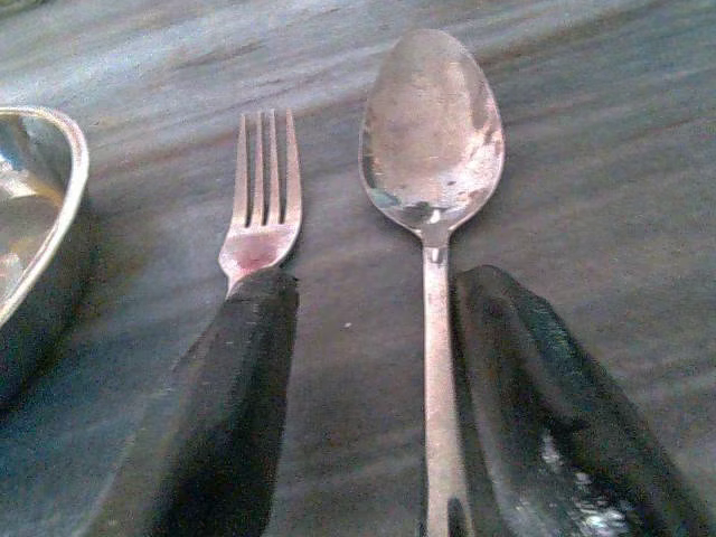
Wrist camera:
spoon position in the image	[432, 169]
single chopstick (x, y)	Single chopstick not found
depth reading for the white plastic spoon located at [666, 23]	Not found
